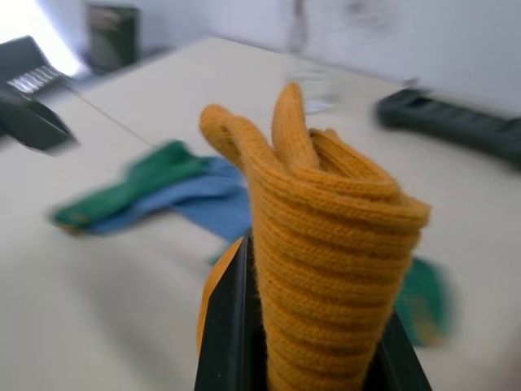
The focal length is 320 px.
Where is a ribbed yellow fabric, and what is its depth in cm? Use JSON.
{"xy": [337, 227], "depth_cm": 5.2}
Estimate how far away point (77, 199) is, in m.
0.409
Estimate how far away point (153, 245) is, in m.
0.347
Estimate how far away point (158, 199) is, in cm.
38.2
